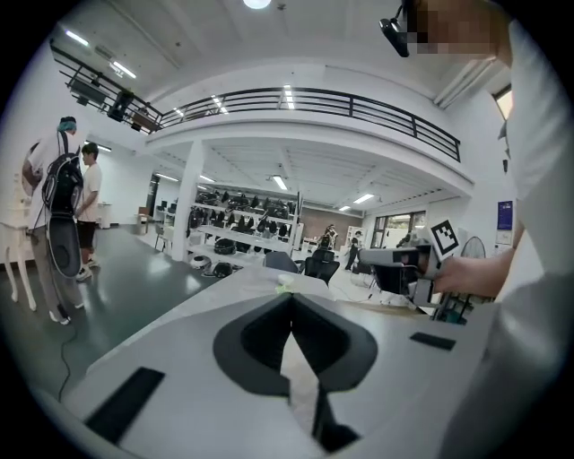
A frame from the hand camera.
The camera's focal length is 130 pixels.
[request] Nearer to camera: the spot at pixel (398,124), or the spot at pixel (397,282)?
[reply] The spot at pixel (397,282).
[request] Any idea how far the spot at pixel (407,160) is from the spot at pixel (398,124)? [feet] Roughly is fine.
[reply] 3 ft.
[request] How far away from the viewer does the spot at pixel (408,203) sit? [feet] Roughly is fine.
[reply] 11 ft.
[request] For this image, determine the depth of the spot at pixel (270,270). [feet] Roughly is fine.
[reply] 3 ft.
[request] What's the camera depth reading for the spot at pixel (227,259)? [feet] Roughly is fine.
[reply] 7 ft.
